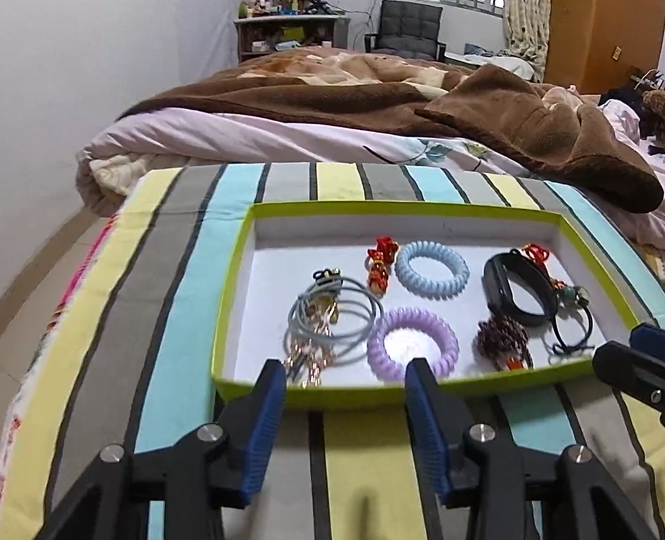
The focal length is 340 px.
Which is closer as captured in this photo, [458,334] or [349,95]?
[458,334]

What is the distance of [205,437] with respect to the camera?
7.2 centimetres

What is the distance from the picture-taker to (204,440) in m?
0.071

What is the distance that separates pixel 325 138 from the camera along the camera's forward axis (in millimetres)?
527

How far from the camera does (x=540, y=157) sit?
0.528 meters

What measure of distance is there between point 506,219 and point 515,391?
157 mm

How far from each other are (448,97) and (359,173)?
47.7 cm

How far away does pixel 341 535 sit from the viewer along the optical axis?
120 millimetres

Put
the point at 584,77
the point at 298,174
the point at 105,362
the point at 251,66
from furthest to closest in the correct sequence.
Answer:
the point at 584,77 > the point at 251,66 > the point at 298,174 > the point at 105,362

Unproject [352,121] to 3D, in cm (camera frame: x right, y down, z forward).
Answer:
(3.9, -29.9, 63.9)

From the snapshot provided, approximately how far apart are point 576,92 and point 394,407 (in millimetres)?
1701

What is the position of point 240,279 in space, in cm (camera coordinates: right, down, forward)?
(-6.0, 0.6, 21.7)

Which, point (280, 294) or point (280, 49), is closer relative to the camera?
point (280, 294)

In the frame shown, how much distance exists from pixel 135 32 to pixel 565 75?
2383mm

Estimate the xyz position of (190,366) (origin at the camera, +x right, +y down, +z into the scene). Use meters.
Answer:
(-0.084, 0.057, 0.184)

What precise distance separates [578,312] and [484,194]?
17.0 centimetres

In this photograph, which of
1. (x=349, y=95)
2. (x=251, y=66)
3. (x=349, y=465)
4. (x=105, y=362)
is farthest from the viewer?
(x=251, y=66)

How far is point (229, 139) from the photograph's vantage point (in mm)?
530

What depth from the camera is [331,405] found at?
16.0 centimetres

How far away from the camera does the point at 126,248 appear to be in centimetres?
26.1

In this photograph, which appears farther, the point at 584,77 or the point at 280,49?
the point at 280,49

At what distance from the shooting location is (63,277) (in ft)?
3.123

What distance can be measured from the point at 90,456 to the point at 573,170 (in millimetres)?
684
